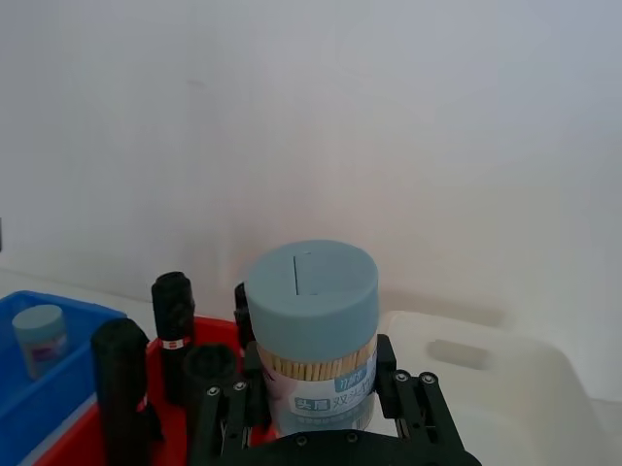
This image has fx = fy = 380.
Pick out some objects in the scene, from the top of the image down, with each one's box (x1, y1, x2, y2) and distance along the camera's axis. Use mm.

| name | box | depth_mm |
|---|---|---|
| black folded umbrella | [152, 272, 195, 405] | 392 |
| blue plastic bin | [0, 291, 125, 466] | 369 |
| white plastic bin | [381, 312, 622, 466] | 438 |
| red plastic bin | [35, 317, 267, 466] | 332 |
| black folded umbrella | [91, 318, 161, 466] | 327 |

